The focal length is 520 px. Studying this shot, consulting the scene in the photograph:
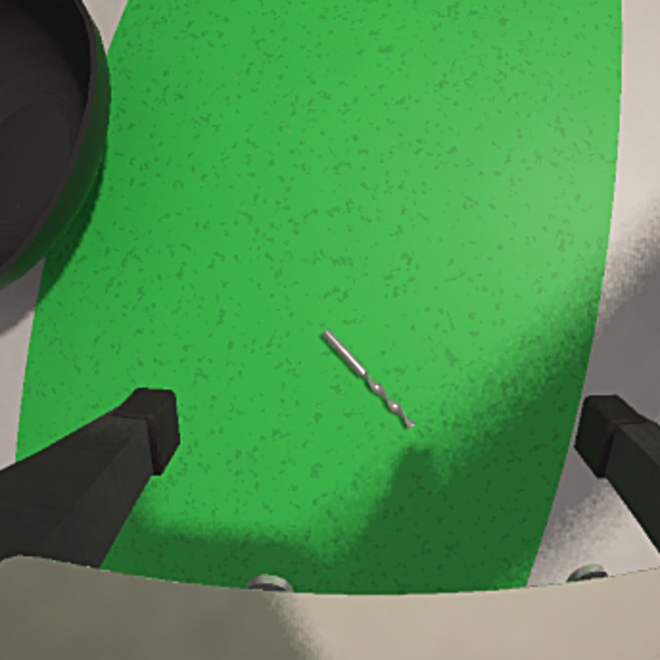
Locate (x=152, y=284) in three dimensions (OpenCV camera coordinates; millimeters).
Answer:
(-83, -21, 234)

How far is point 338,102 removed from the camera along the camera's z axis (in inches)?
8.84

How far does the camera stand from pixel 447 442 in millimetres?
218

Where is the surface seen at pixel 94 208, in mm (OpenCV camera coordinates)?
(-118, -60, 239)

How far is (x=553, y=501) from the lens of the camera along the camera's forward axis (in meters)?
0.212

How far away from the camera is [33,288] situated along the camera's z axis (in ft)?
0.802

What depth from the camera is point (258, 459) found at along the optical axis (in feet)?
0.747

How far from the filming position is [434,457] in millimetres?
218

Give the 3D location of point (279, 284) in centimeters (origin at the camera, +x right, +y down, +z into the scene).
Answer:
(-2.2, -2.0, 22.7)

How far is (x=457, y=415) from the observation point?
0.217 metres

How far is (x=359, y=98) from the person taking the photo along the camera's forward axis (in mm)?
223

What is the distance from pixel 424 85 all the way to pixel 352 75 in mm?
34

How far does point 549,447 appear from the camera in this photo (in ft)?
0.696
